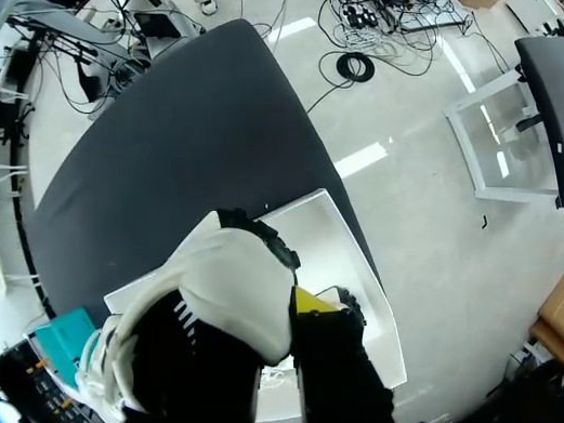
How far is the spot at pixel 207,104 away from the spot at pixel 235,339 in centimetres? Format: JSON

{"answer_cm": 38.8}

Tell me: the spot at pixel 313,279 or the spot at pixel 252,258, which is nearer the camera? Format: JSON

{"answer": "spot at pixel 252,258"}

Measured from the camera, is the spot at pixel 447,183 farther than the spot at pixel 235,339? Format: JSON

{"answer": true}

